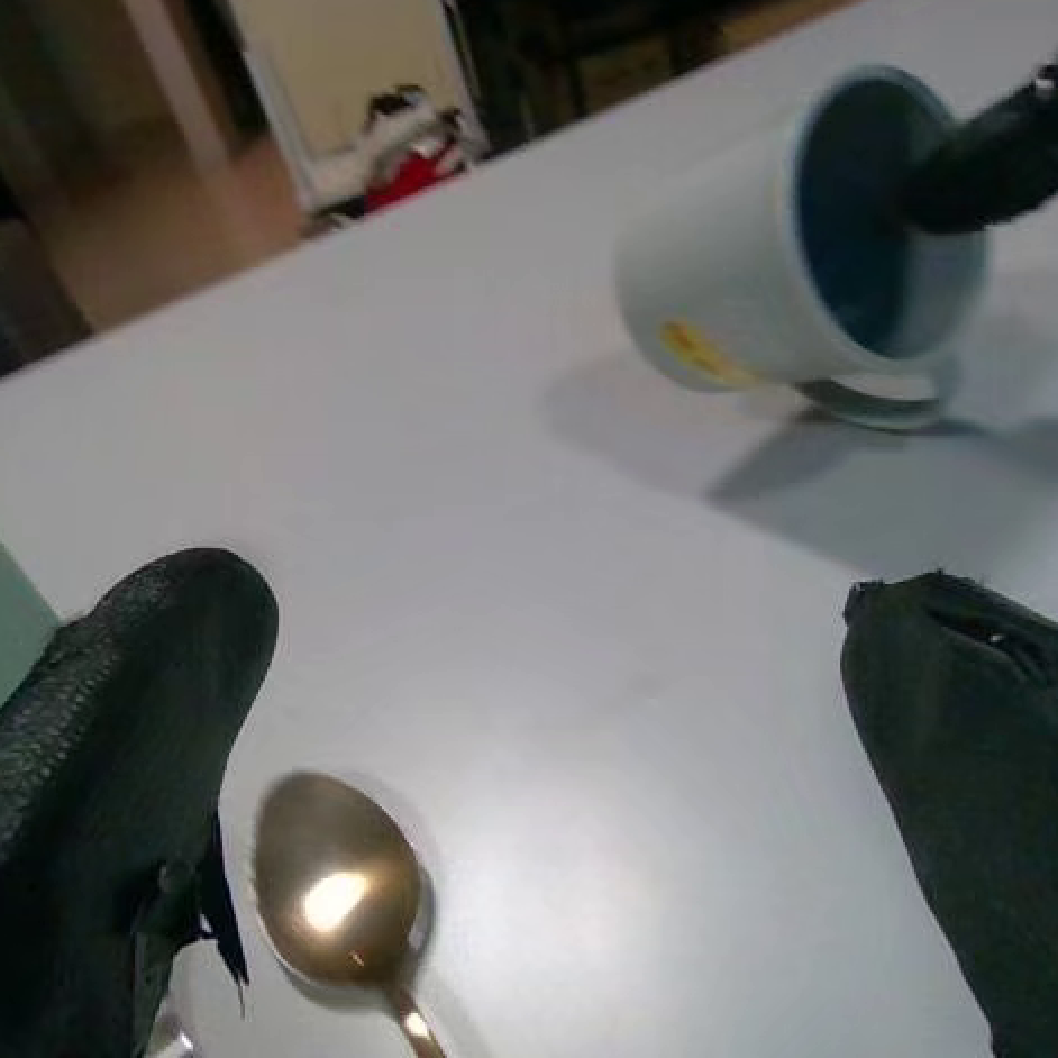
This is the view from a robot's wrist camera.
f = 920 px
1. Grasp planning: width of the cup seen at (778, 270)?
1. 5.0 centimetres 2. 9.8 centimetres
2
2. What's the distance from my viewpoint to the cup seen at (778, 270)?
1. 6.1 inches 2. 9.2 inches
2
